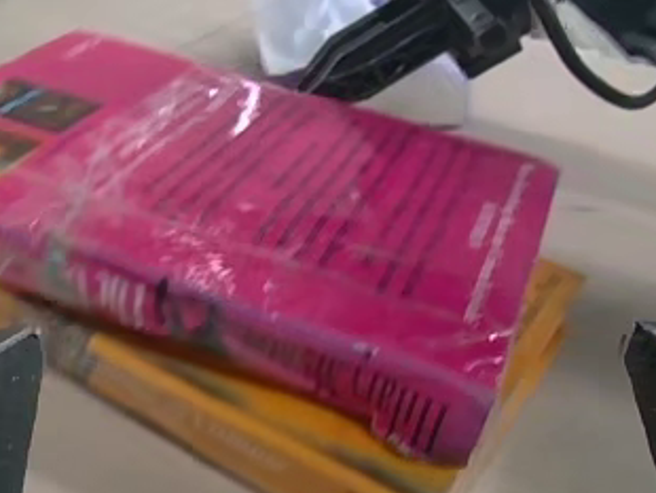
### What's the length of the vector from the surface at (39, 248) to the surface at (132, 208)? Give it in m.
Around 0.035 m.

### What's the camera's distance to the surface at (390, 364)? Give it in m.
About 0.226 m.

### Compute the norm of the vector from the surface at (407, 307) to the surface at (430, 229). Give it in m.
Estimated: 0.048 m.

### In this picture, how far from the camera is the surface at (132, 208)? Give it in m.
It's about 0.275 m away.

### Work out how far the surface at (250, 445) is from the camera's viewpoint. Give it in m.
Close to 0.240 m.

### Compute the depth of the surface at (430, 229) in camera coordinates. Give it in m.
The camera is 0.288 m from the surface at (430, 229).

